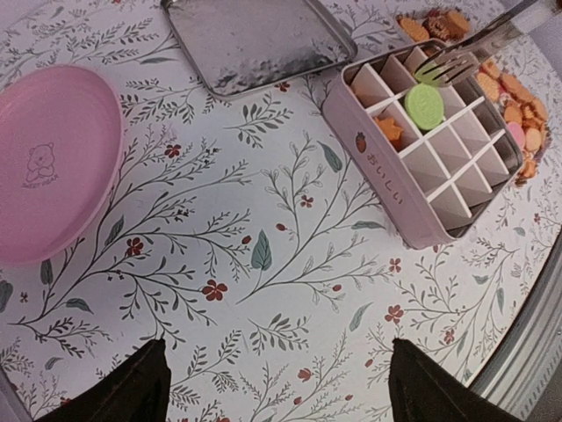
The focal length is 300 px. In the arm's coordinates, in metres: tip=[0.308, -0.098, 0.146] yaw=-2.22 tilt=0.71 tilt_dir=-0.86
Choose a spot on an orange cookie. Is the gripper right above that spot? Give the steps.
Orange cookie: pixel (413, 28)
Where the gripper would land: (247, 314)
Offset right in the picture ≈ 0.213 m
Offset up in the picture ≈ 0.351 m
Picture right, in the arm's axes = (cos(yaw), sin(yaw)) = (cos(-2.22), sin(-2.22)) = (-0.605, -0.797)
Picture up, in the arm's axes = (-sin(yaw), cos(yaw)) = (0.797, -0.605)
Move = offset right * picture right + offset up * picture up = 0.213 * (-0.605, -0.797) + 0.351 * (0.797, -0.605) = (0.151, -0.382) m
New position = tip + move = (0.308, -0.098) + (0.151, -0.382) = (0.459, -0.480) m
Length of the move = sqrt(0.151^2 + (-0.382)^2) = 0.411 m
Lined up (within 0.02 m)? 0.411 >= 0.02, so no
